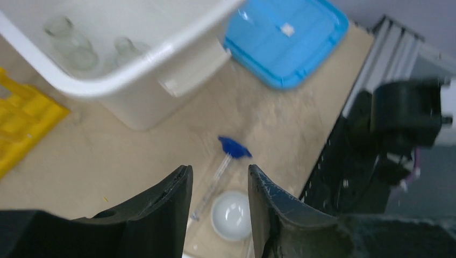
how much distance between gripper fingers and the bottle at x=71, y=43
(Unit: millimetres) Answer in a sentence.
It measures 313 mm.
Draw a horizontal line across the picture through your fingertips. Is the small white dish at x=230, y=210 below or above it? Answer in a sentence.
The small white dish at x=230, y=210 appears below the fingertips in the picture.
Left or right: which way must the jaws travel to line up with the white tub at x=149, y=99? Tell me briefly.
Should be left.
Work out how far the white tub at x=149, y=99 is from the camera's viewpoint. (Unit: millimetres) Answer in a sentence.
The camera is 280 mm from the white tub at x=149, y=99.
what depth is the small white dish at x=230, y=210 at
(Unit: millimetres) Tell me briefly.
329 mm.
